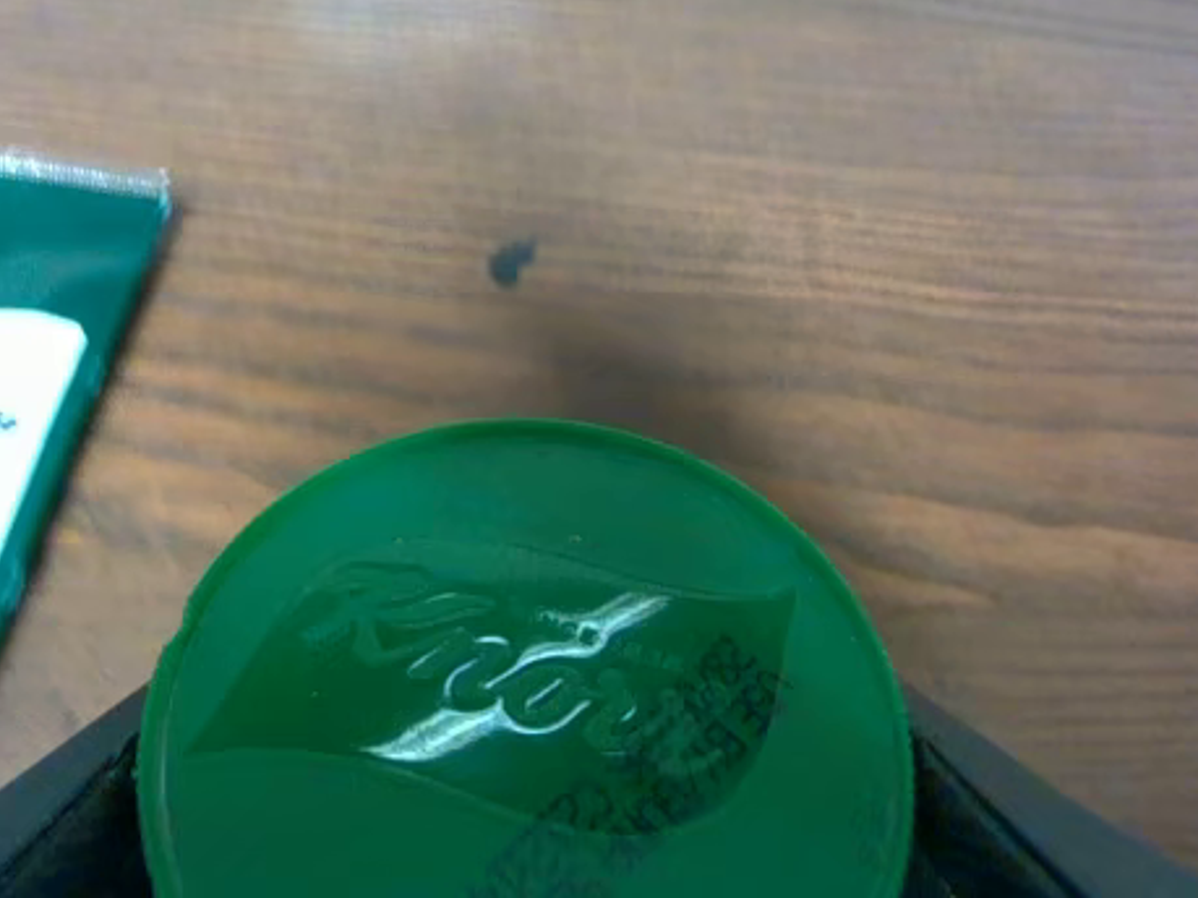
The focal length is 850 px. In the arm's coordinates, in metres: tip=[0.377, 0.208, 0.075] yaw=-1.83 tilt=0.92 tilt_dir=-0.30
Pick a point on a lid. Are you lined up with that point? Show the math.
Lid: at (525, 685)
Where the gripper would land if lowered vertically: (507, 735)
Gap right in the image: about 0.001 m
Gap up in the image: about 0.001 m
Image right, in the arm's axes = (cos(yaw), sin(yaw)) = (cos(-1.83), sin(-1.83)) = (-0.256, -0.967)
Image up, in the arm's axes = (-sin(yaw), cos(yaw)) = (0.967, -0.256)
Move = gap right * image right + gap up * image up = 0.001 * (-0.256, -0.967) + 0.001 * (0.967, -0.256) = (0.001, -0.001) m
Target = tip + move = (0.377, 0.208) + (0.001, -0.001) = (0.378, 0.207) m
Distance to move = sqrt(0.001^2 + (-0.001)^2) = 0.001 m
Lined up (within 0.02 m)? 0.001 < 0.02, so yes
